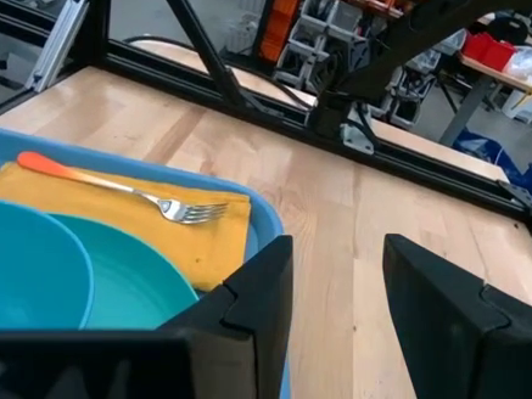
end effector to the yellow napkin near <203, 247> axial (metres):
0.224
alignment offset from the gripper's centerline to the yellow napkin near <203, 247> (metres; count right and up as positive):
[-0.100, -0.129]
